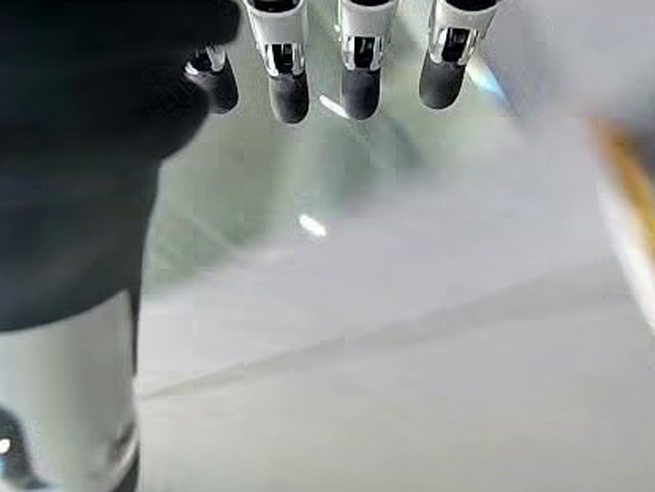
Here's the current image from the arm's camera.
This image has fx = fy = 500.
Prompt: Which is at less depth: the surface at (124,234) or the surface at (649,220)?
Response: The surface at (124,234)

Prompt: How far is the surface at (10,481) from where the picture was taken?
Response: 93 millimeters

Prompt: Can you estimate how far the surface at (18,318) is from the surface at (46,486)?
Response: 48 millimeters

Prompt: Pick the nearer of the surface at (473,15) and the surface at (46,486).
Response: The surface at (46,486)

